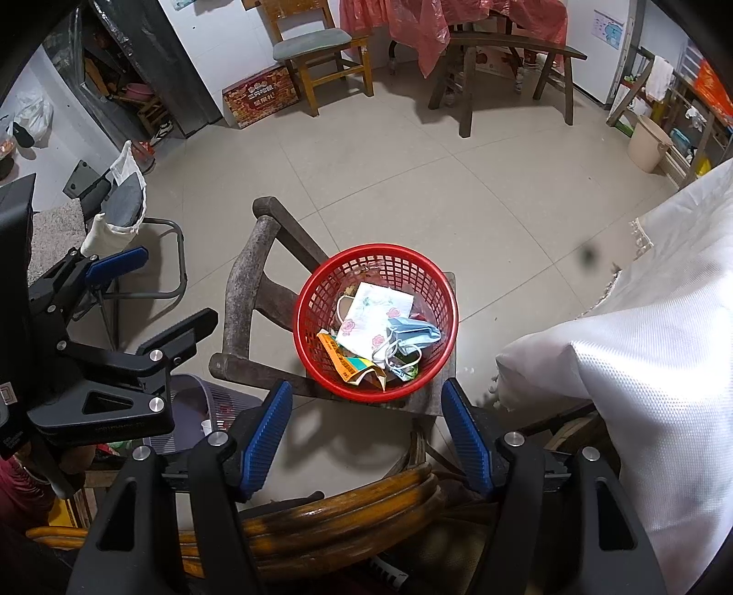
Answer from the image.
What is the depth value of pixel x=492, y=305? 75.6 centimetres.
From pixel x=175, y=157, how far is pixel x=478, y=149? 190.6 centimetres.
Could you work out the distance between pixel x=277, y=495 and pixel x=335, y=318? 60.9 centimetres.
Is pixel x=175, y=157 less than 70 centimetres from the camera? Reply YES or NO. NO.
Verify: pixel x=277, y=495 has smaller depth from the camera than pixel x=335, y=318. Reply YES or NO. NO.
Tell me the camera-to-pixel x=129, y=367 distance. 9.0 centimetres.
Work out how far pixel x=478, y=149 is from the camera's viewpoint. 98.3 centimetres.
